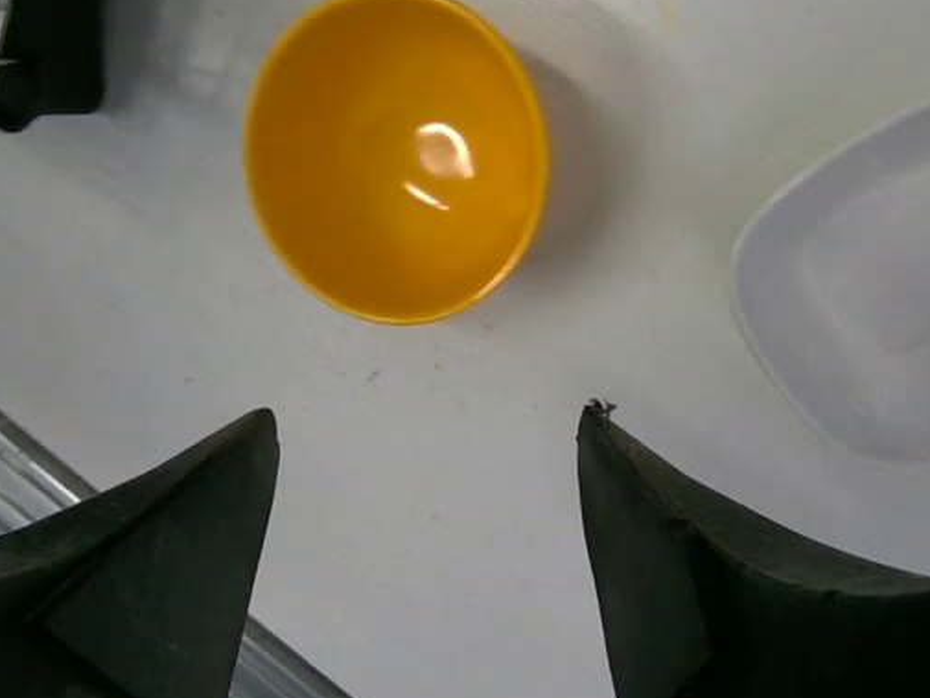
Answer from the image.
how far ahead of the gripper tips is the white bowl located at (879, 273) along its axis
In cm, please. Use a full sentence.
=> The axial distance from the jaws to the white bowl located at (879, 273) is 9.8 centimeters.
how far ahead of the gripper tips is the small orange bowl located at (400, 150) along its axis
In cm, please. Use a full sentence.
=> The axial distance from the jaws to the small orange bowl located at (400, 150) is 15.2 centimeters.
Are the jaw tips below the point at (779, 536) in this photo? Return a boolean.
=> False.
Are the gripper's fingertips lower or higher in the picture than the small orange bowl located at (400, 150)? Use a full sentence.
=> The gripper's fingertips are lower in the picture.
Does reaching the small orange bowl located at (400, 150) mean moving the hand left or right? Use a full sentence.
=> The small orange bowl located at (400, 150) lies to the gripper's left.
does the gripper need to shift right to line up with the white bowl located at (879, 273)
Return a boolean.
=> True
